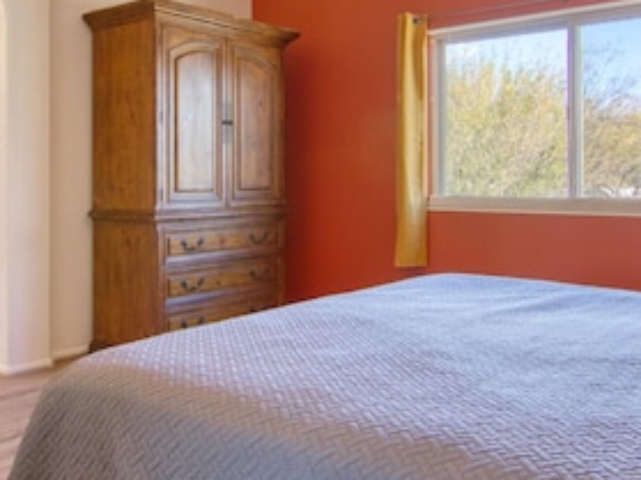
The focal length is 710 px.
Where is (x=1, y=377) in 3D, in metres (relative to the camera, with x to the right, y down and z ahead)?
(-1.64, 0.70, 3.66)

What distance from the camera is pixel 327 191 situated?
463cm

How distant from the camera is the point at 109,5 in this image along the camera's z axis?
401cm

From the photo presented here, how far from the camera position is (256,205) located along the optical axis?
431cm

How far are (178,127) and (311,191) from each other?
46.6 inches

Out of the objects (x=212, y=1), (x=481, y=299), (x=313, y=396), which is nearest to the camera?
(x=313, y=396)

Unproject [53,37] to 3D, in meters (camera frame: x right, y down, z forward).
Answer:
(-1.48, -1.12, 3.77)

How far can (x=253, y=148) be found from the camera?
4.30m

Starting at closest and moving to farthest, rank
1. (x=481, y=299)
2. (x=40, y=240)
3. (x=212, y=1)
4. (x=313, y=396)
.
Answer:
(x=313, y=396) → (x=481, y=299) → (x=40, y=240) → (x=212, y=1)

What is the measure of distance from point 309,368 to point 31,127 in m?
2.82

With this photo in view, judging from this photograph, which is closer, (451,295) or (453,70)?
(451,295)

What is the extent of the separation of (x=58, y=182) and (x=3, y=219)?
0.38 m

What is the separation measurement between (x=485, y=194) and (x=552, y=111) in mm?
590

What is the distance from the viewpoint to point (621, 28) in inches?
144

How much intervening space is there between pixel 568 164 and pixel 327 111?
5.04 ft

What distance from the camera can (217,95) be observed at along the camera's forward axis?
158 inches

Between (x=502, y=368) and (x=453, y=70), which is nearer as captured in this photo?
(x=502, y=368)

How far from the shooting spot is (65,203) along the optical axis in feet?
12.9

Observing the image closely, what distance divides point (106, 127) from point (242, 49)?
929 millimetres

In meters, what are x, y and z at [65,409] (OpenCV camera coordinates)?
(-0.54, 0.36, 1.53)

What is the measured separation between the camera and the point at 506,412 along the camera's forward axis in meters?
1.23

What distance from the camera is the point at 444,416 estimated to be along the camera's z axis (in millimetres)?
1209

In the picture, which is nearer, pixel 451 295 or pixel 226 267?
pixel 451 295
